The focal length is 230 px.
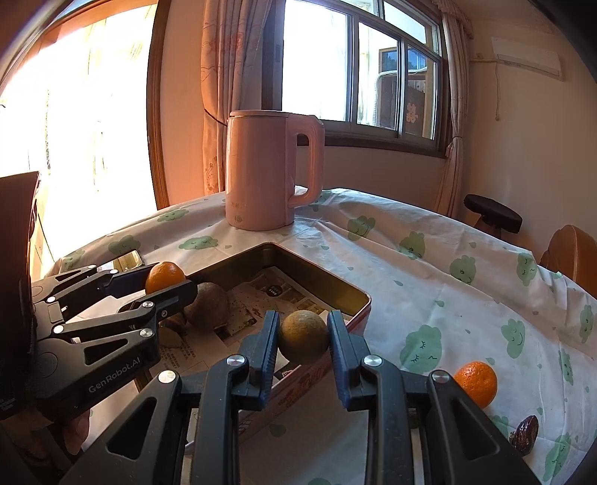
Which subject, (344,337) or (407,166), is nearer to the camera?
(344,337)

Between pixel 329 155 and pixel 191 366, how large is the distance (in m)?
1.283

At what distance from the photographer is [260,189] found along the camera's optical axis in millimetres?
376

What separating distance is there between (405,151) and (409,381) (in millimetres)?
1822

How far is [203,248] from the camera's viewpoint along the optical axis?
34.7cm

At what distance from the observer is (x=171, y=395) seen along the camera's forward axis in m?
0.055

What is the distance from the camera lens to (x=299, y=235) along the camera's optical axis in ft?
1.276

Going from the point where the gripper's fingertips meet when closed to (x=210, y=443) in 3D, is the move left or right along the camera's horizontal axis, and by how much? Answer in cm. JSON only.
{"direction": "left", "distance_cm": 2.4}

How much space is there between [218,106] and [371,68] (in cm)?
116.6

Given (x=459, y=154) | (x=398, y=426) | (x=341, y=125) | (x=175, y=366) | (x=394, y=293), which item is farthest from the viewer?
(x=459, y=154)

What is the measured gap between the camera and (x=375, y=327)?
222 millimetres

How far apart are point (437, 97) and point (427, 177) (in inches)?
32.57

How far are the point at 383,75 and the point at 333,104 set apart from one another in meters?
0.567

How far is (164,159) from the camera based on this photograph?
2.732 feet

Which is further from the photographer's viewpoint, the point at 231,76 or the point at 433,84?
the point at 433,84

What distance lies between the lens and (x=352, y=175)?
4.497ft

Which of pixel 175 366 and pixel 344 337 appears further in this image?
pixel 175 366

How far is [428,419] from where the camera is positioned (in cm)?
5.2

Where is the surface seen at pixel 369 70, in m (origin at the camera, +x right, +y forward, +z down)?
(0.474, 1.148, -1.301)

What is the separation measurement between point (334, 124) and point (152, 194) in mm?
1081

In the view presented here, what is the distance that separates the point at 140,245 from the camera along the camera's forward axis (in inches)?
13.29

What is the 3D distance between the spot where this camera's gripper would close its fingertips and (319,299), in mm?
127

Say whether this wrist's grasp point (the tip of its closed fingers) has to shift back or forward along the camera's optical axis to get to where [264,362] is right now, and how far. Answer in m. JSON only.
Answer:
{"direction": "back", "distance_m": 0.050}

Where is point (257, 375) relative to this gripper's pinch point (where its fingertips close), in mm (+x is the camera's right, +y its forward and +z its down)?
(-16, -57, 5)

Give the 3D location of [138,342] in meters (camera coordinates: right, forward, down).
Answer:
(-0.076, 0.082, 0.040)

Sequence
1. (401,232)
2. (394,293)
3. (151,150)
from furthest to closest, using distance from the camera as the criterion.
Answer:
(151,150) → (401,232) → (394,293)

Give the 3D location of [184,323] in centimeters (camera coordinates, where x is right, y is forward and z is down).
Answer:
(-11.3, 19.4, 6.4)
